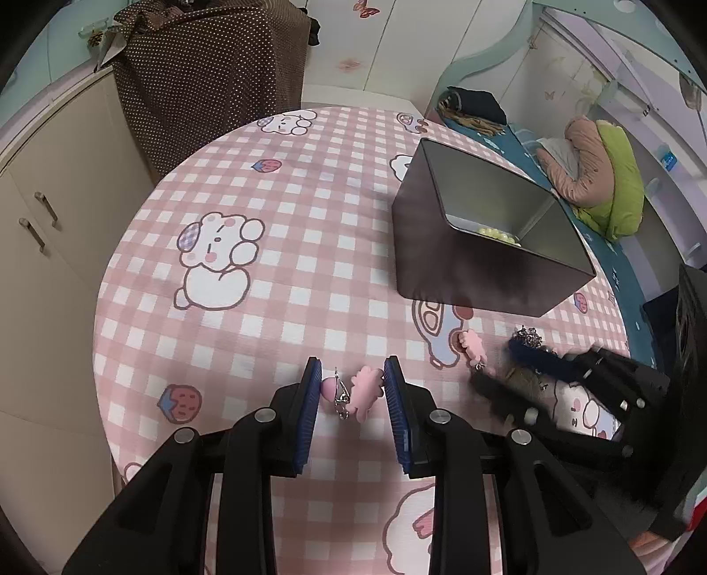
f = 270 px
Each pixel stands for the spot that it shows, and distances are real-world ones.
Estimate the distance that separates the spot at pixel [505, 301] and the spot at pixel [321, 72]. The real-world distance between the spot at pixel [505, 301] and the spot at pixel [321, 72] is approximately 1491 mm.
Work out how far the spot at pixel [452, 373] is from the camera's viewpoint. The camera depth at the spot at pixel [452, 373] is 160 mm.
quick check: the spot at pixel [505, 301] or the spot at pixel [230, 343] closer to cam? Of the spot at pixel [230, 343] and the spot at pixel [505, 301], the one nearer the lens is the spot at pixel [230, 343].
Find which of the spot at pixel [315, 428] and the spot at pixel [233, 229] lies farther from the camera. Of the spot at pixel [315, 428] and the spot at pixel [233, 229], the more distant from the viewpoint is the spot at pixel [233, 229].
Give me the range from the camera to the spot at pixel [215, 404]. The z-distance from the camera to the spot at pixel [215, 404] is 122 mm.
